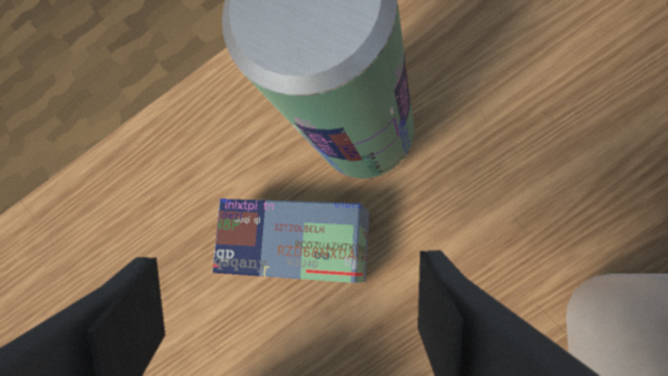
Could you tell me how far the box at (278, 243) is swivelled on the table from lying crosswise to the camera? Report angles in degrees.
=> 4°
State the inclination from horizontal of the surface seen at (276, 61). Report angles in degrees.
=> 0°
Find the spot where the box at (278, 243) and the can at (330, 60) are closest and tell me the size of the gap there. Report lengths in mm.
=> 17 millimetres
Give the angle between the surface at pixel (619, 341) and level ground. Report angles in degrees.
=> 90°
